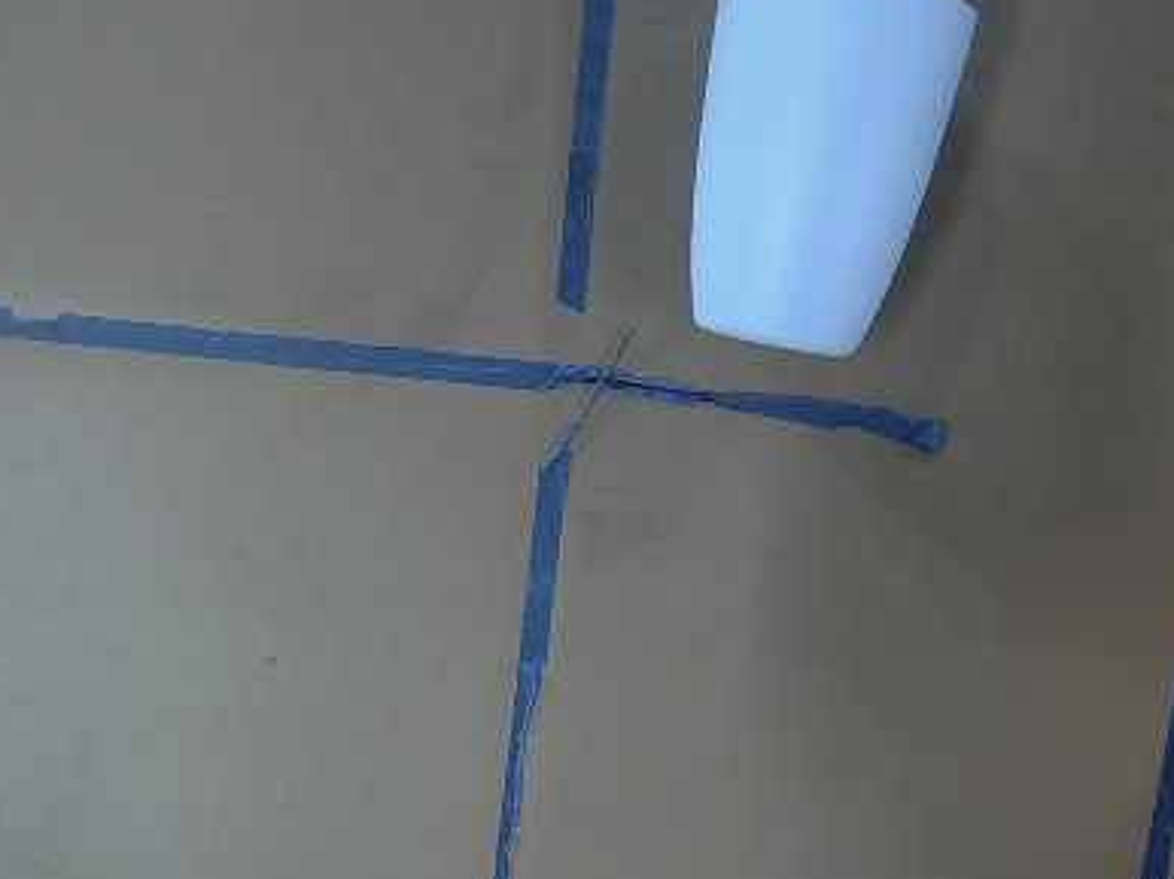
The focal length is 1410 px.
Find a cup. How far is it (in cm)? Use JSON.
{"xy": [825, 153], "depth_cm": 41.5}
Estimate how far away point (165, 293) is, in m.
0.483
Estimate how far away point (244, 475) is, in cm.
49.3
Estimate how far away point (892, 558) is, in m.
0.501
